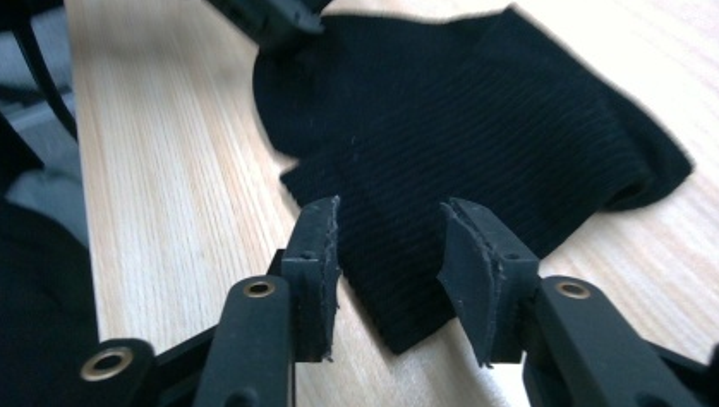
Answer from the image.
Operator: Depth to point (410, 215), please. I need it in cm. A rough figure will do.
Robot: Roughly 13 cm from the viewpoint.
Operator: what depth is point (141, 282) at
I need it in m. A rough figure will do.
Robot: It's about 0.13 m away.
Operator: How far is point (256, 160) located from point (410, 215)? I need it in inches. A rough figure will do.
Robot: It's about 3 in.
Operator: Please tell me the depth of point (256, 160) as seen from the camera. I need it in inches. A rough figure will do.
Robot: Roughly 6 in from the viewpoint.
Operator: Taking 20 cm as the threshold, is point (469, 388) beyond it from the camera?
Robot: no
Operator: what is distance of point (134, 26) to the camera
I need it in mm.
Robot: Maybe 208 mm.
